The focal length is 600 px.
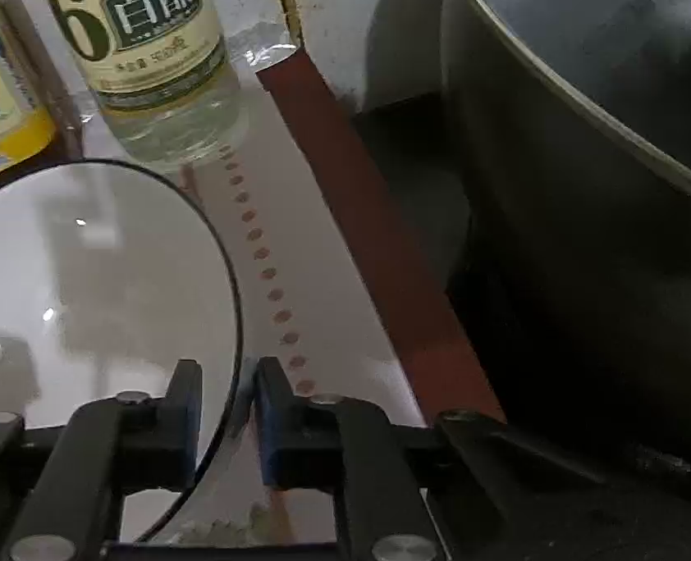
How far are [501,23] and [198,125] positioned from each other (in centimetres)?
15.7

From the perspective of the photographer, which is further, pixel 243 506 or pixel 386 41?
pixel 386 41

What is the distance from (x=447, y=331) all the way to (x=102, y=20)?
0.172m

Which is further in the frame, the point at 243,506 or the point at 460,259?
the point at 460,259

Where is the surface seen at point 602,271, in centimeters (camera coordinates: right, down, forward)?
(7.0, -0.2, 15.6)

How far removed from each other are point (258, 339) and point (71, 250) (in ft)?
0.248

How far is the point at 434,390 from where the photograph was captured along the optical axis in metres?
0.202

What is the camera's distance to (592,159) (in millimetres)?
136

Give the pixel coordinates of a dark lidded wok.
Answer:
(665, 128)

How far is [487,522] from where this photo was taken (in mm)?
72

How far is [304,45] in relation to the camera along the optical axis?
31.7 cm

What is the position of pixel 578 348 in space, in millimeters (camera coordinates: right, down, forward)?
(76, 23, 188)

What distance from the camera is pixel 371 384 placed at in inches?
8.14

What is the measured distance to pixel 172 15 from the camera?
8.50 inches

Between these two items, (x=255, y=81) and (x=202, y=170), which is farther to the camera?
(x=255, y=81)

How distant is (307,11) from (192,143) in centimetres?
10.2

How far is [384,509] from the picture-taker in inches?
2.73

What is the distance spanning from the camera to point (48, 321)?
179mm
